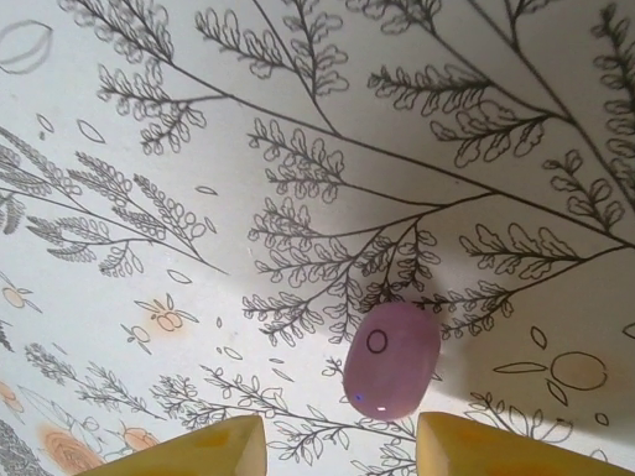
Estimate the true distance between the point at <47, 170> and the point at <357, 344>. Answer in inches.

3.3

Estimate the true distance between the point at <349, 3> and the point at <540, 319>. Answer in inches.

2.3

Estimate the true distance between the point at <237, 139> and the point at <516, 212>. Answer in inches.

2.0

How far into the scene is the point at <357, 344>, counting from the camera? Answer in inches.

3.5

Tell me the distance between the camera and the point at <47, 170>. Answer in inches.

4.6

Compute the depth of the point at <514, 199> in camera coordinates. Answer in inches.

2.9

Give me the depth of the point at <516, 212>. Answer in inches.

2.9

